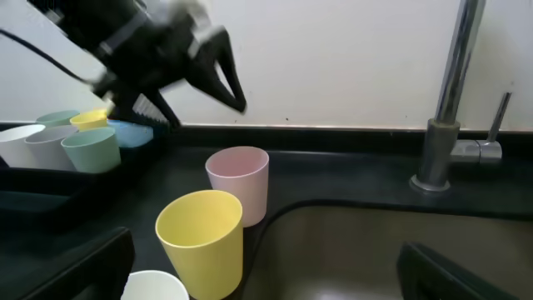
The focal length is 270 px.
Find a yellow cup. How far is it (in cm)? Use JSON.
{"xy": [198, 223], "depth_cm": 27.4}
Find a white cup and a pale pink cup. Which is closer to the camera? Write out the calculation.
White cup: pixel (15, 153), depth ≈ 44.7 cm
Pale pink cup: pixel (237, 165), depth ≈ 35.2 cm
Comparison: 35.2 < 44.7
Answer: pale pink cup
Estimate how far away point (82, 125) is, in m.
0.490
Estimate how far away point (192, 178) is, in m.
0.453
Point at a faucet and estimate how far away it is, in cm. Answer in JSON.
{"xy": [441, 145], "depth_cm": 34.6}
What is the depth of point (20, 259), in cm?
32.6
